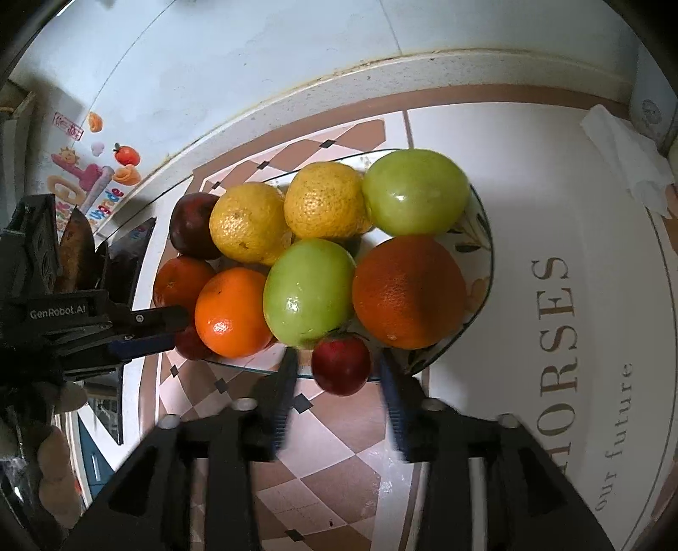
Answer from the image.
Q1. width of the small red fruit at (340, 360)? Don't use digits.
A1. twenty-seven millimetres

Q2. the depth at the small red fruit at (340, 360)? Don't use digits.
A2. one hundred twelve millimetres

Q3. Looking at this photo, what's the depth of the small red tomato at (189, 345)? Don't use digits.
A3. one hundred seventy-one millimetres

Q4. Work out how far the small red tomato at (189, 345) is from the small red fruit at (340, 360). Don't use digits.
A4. one hundred twenty-seven millimetres

